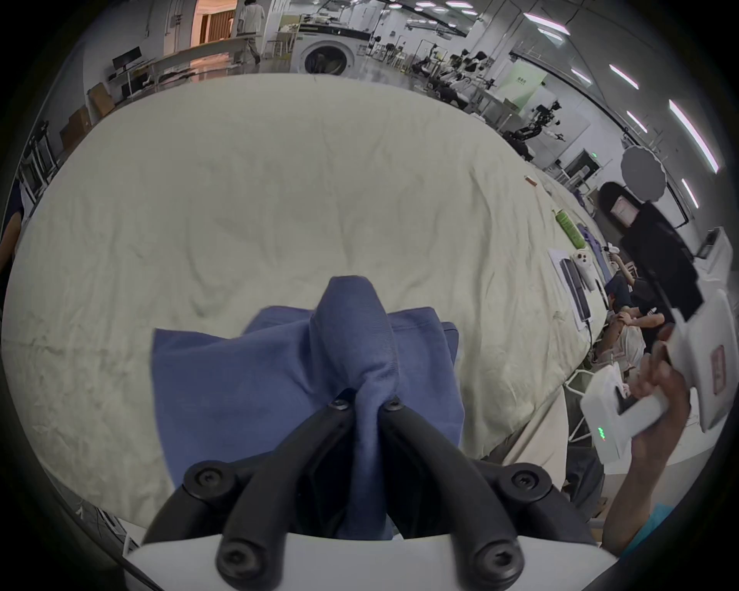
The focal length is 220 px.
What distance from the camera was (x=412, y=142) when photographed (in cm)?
39.4

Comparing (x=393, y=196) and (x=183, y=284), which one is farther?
(x=393, y=196)

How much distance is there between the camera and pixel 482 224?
0.344m

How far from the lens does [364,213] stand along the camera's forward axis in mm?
264

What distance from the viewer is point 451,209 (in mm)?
330

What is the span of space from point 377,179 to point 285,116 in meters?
0.261

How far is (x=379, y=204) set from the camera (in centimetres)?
27.9

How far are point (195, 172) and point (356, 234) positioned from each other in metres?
0.254

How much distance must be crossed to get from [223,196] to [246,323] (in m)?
0.166

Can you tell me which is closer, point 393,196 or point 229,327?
point 229,327

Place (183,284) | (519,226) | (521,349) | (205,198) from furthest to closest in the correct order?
(519,226) > (521,349) > (205,198) > (183,284)

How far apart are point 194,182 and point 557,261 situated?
29.16 inches

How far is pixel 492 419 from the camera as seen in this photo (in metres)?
0.214

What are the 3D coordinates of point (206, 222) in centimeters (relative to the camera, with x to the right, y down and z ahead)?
(-18.5, -8.2, 19.2)

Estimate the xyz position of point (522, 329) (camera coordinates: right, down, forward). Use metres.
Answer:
(0.238, 0.052, 0.286)

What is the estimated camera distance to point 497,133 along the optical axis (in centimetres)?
85.7

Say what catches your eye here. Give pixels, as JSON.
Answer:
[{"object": "blue short-sleeved shirt", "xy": [279, 383]}]

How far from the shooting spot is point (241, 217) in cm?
20.9
